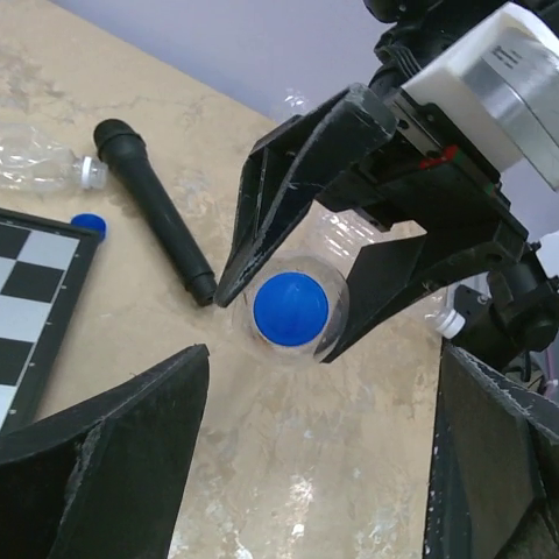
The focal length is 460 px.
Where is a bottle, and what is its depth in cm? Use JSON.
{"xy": [11, 156], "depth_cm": 41.0}
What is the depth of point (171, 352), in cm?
39.1
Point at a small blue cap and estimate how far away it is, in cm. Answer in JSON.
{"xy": [93, 221], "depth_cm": 42.3}
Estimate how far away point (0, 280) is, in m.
0.346
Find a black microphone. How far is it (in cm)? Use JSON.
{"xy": [120, 144], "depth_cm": 46.2}
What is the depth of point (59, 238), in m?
0.390
